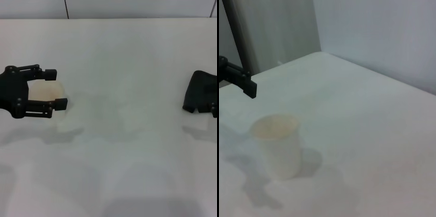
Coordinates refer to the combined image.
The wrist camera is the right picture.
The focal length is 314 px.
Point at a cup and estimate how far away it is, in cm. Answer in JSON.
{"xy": [276, 143], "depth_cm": 44.0}
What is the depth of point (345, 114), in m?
0.608
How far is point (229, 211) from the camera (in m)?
0.446
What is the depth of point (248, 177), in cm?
50.2
